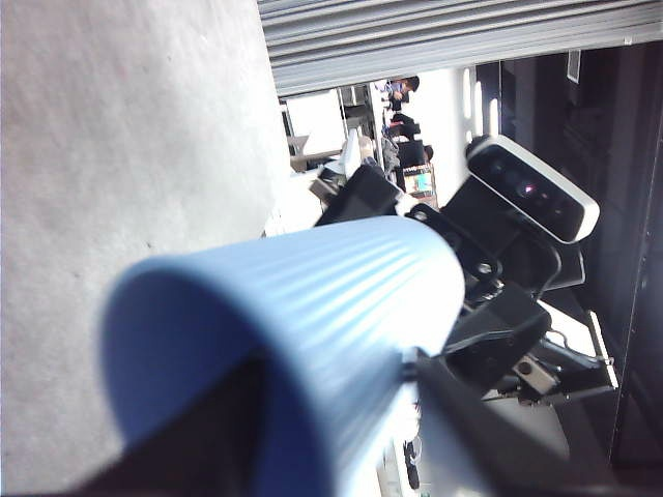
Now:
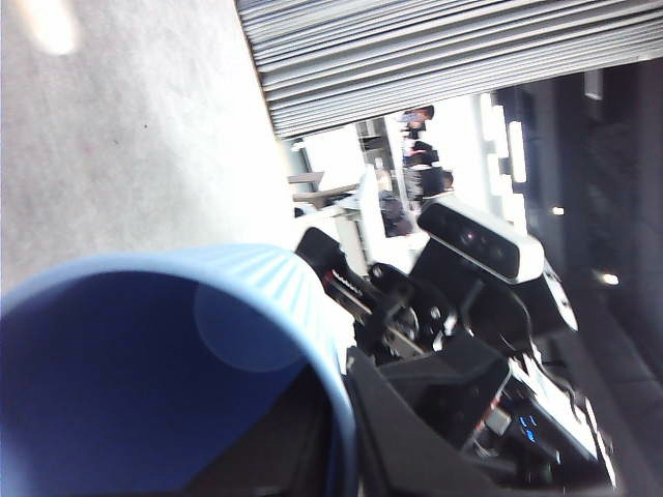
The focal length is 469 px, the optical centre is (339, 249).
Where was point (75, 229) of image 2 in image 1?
[113, 148]
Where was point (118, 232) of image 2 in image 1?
[148, 157]
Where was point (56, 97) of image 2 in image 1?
[96, 17]
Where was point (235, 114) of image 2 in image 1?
[243, 59]
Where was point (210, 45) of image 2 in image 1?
out of view
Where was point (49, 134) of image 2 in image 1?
[91, 51]
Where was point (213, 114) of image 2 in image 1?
[225, 56]
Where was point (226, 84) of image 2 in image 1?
[235, 27]
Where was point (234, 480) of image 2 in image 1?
on the gripper
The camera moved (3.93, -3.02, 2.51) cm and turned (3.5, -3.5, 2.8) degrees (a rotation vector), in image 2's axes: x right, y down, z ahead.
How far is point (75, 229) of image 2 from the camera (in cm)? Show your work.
Same point in image 1: (113, 148)
Lens distortion: small
With the camera's turn undone = (113, 148) rotated by (-3.5, 3.5, -2.8) degrees = (146, 190)
Shift in x = 146 - 75 = 71 px
Pixels from centre = 146 - 339 = -193 px
Depth = (focal length · move right - pixels from centre · move ahead) / shift = (469 · 3.93 - (-193) · 2.51) / 71 = (1843.17 - (-484.43)) / 71 = 2327.6 / 71 = 32.8 cm
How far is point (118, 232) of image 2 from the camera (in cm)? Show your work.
Same point in image 1: (148, 157)
Lens distortion: small
With the camera's turn undone = (148, 157) rotated by (-3.5, 3.5, -2.8) degrees = (179, 197)
Shift in x = 179 - 118 = 61 px
Pixels from centre = 179 - 339 = -160 px
Depth = (focal length · move right - pixels from centre · move ahead) / shift = (469 · 3.93 - (-160) · 2.51) / 61 = (1843.17 - (-401.6)) / 61 = 2244.77 / 61 = 36.8 cm
